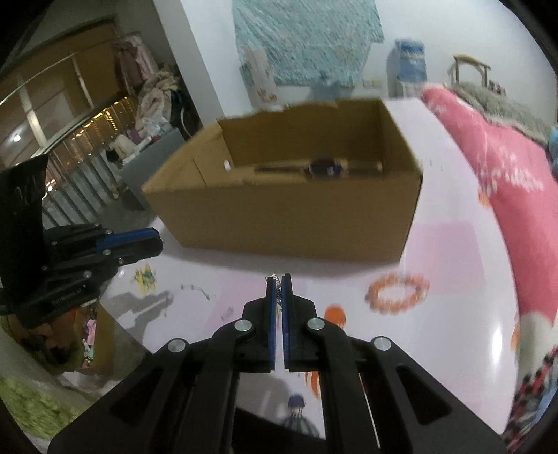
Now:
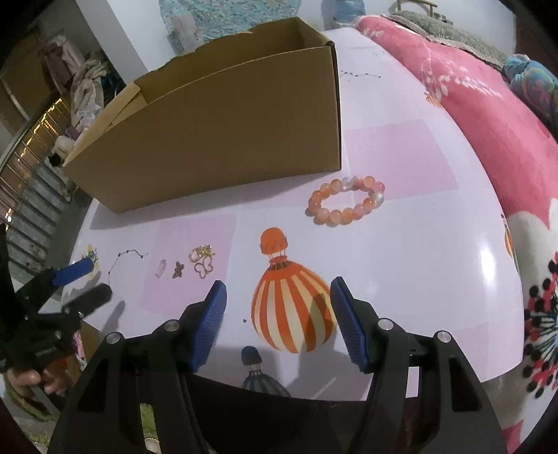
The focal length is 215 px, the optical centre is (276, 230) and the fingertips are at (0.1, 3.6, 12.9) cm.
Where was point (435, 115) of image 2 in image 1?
[482, 217]
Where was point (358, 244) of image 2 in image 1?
[400, 330]
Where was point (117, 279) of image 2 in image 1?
[177, 309]
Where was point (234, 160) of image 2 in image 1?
[315, 242]
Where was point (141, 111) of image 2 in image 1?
[237, 187]
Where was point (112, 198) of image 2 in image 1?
[182, 233]
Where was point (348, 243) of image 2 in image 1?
[392, 328]
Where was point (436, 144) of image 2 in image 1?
[478, 248]
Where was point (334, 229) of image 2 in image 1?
[384, 317]
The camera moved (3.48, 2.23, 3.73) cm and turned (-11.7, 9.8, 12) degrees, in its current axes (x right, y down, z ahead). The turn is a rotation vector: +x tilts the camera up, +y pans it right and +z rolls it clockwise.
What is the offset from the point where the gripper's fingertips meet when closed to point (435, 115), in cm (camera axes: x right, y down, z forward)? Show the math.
In image 1: (482, 217)
Lens distortion: too large to triangulate
Estimated depth ≈ 16.6 cm
Right of the camera ≈ 17.9 cm
Down from the camera ≈ -13.0 cm
From the fingertips = (right, down, depth) − fingertips = (17.9, -13.0, 16.6) − (0.1, 3.6, 12.9) = (17.8, -16.6, 3.7) cm
Would the fingertips close on that exact spot? no
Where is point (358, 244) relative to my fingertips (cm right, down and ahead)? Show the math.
In image 1: (400, 330)
Lens distortion: too large to triangulate
Estimated depth ≈ 14.4 cm
Right of the camera ≈ 5.8 cm
Down from the camera ≈ 1.0 cm
From the fingertips = (right, down, depth) − fingertips = (5.8, 1.0, 14.4) − (0.1, 3.6, 12.9) = (5.7, -2.6, 1.5) cm
Would the fingertips close on that exact spot? no
